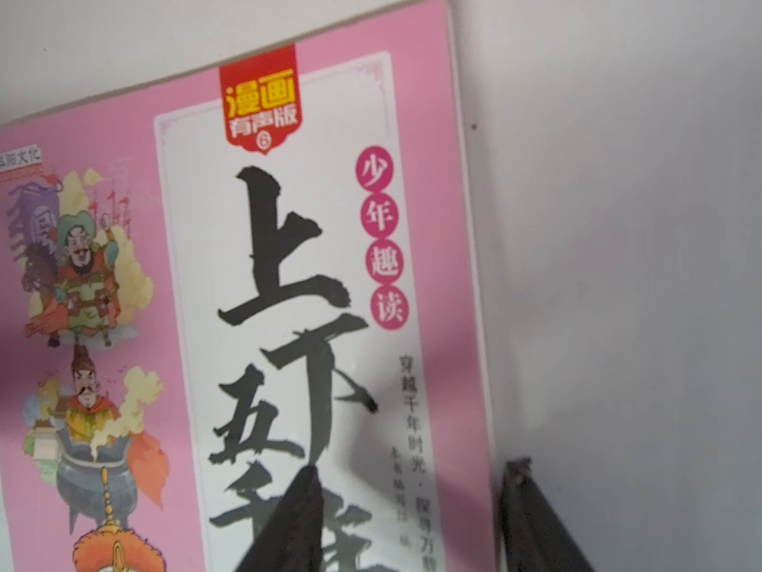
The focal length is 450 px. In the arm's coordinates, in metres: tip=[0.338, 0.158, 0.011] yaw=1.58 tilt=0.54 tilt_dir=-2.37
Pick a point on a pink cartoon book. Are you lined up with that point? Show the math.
Pink cartoon book: pixel (223, 231)
Spot straight below the gripper: (414, 483)
Error right in the picture: about -0.052 m
Error up in the picture: about 0.049 m
Picture right, in the arm's axes = (cos(yaw), sin(yaw)) = (cos(1.58), sin(1.58)) = (-0.009, 1.000)
Picture up, in the arm's axes = (-sin(yaw), cos(yaw)) = (-1.000, -0.009)
Move = error right * picture right + error up * picture up = -0.052 * (-0.009, 1.000) + 0.049 * (-1.000, -0.009) = (-0.049, -0.052) m
Target = tip + move = (0.338, 0.158) + (-0.049, -0.052) = (0.289, 0.106) m
Length of the move = sqrt((-0.049)^2 + (-0.052)^2) = 0.071 m
Lined up (within 0.02 m)? 0.071 >= 0.02, so no
